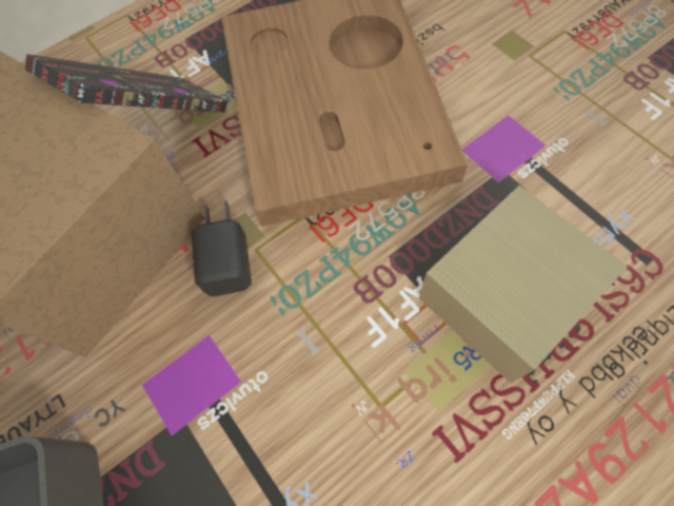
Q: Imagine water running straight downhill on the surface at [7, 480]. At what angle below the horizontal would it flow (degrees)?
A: 0
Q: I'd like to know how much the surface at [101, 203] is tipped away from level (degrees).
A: 89
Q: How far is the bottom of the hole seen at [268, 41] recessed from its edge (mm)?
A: 3
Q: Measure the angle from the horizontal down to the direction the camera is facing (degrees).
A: 65
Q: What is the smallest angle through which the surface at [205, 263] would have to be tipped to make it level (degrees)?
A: 2
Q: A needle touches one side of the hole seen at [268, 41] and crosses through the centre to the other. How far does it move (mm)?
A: 28
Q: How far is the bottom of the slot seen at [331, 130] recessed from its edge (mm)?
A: 8
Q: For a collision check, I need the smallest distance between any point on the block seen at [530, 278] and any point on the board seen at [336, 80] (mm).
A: 35
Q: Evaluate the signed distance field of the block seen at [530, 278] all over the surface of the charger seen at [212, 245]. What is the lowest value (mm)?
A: 99
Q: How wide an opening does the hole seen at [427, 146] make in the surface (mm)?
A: 6
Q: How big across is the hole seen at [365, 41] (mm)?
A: 53
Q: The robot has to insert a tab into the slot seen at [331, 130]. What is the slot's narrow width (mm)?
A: 13
